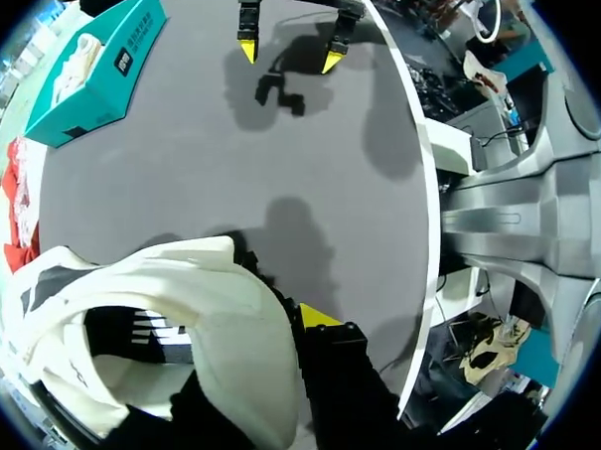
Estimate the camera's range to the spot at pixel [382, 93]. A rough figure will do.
0.36 m.
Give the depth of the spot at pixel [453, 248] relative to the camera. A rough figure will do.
0.62 m.
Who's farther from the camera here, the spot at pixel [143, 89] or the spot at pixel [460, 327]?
The spot at pixel [460, 327].
